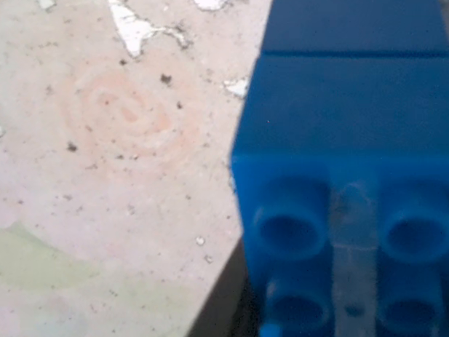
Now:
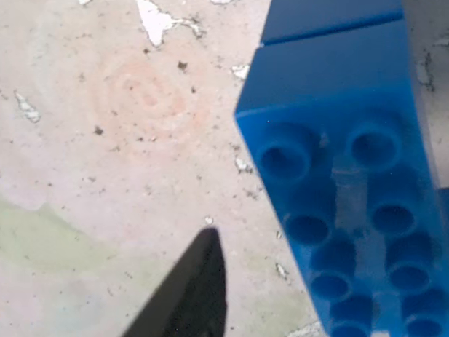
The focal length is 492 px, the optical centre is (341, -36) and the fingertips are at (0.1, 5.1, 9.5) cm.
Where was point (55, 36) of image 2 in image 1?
[15, 44]
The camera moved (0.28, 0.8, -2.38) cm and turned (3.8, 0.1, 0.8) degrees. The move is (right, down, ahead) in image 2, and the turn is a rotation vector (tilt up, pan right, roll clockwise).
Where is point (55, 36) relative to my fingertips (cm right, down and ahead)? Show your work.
In image 1: (15, 44)
Lens distortion: small
Corrected for the turn = (15, 44) rotated by (-3.8, -0.1, -0.8) degrees = (11, 83)
Disparity in y = 83 - 36 = 47 px
Pixels from centre = 83 - (-36) = 119 px
Depth = (focal length · move down - pixels from centre · move ahead) / disparity = (492 · 0.8 - 119 · (-2.38)) / 47 = (393.6 - (-283.22)) / 47 = 676.82 / 47 = 14.4 cm
Right of the camera = (x - centre x) · depth / focal length = (55 - 341) · 14.4 / 492 = -8.4 cm
Down from the camera = (y - centre y) · depth / focal length = (36 - (-36)) · 14.4 / 492 = 2.1 cm
From the fingertips = (right, down, depth) - fingertips = (-8.4, 2.1, 14.4) - (0.1, 5.1, 9.5) = (-8.5, -3.0, 4.9) cm
Between the fingers? no
